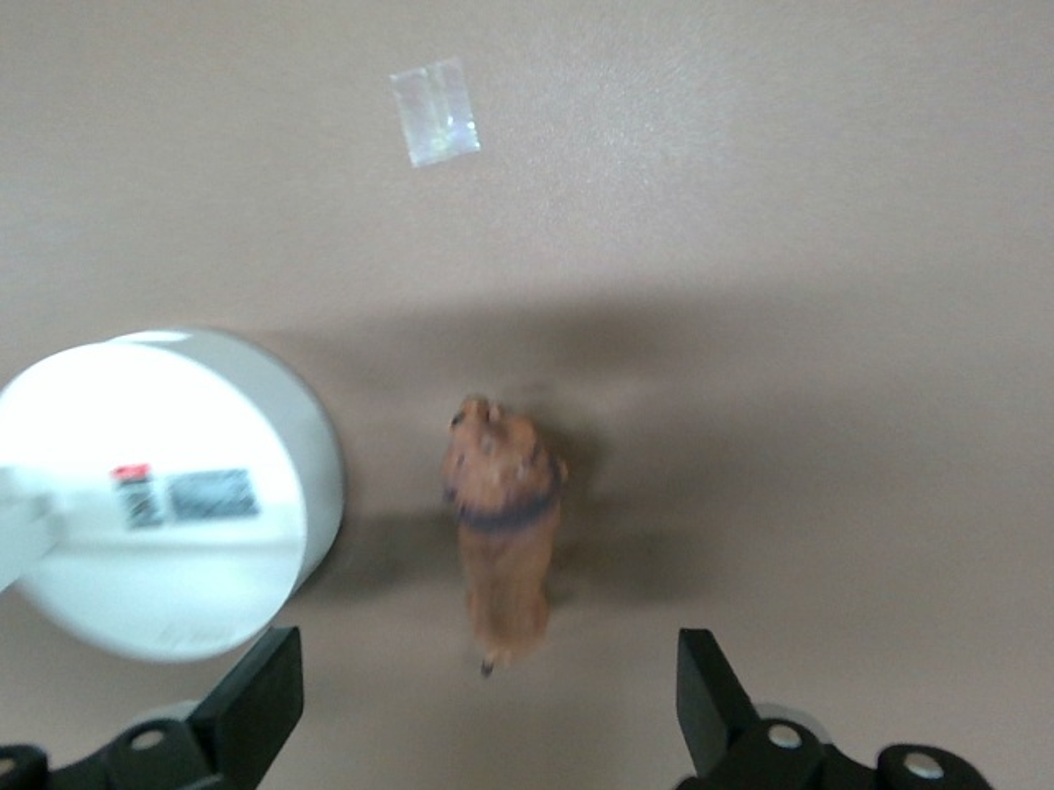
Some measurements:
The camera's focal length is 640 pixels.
gripper aperture needed for the lion statue?
A: 30 mm B: 49 mm C: 18 mm D: 11 mm
A
Let me know the depth of the lion statue.
A: 175 mm B: 89 mm
A
